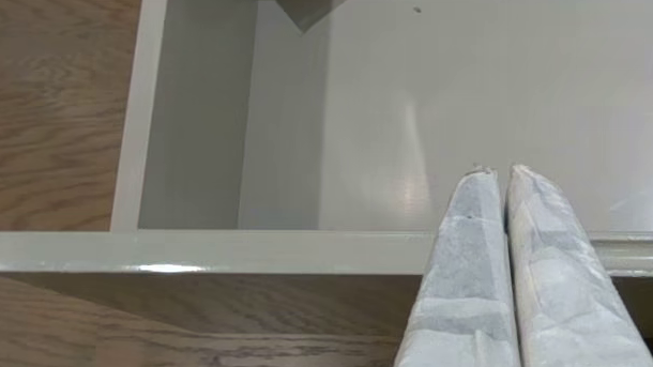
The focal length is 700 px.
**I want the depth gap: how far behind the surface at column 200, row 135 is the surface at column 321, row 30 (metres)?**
Around 0.108 m.

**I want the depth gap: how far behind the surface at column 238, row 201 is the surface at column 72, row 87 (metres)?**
Around 0.565 m.

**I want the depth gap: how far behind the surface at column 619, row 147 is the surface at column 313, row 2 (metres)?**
Around 0.094 m.

